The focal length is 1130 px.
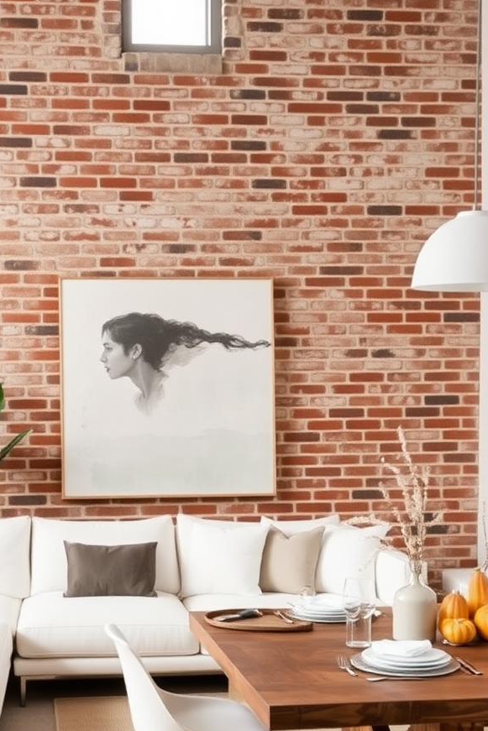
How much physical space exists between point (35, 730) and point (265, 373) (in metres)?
2.56

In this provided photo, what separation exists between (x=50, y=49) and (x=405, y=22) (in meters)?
2.06

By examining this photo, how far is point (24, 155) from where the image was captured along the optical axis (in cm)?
633

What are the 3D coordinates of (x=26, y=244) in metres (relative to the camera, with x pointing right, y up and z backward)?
(-1.22, 0.68, -6.33)

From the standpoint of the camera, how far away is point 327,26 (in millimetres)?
6630

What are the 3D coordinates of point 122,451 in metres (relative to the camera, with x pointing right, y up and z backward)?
(-0.69, -0.49, -6.32)

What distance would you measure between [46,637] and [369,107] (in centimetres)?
358

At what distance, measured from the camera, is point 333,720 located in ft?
8.79

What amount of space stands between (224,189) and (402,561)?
8.02 ft

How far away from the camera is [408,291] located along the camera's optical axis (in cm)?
669

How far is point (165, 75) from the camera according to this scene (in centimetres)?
648

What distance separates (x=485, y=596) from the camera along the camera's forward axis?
3481 millimetres

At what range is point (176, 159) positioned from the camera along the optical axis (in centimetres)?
648

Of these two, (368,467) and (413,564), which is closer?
(413,564)

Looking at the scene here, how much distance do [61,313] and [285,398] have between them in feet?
4.52

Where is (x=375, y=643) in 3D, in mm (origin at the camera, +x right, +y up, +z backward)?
(383, -813, -3288)

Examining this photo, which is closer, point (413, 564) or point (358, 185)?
point (413, 564)

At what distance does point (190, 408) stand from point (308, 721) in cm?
378

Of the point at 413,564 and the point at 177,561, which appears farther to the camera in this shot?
the point at 177,561

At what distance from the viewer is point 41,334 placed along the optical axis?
635cm

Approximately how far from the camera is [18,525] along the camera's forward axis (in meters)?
5.68
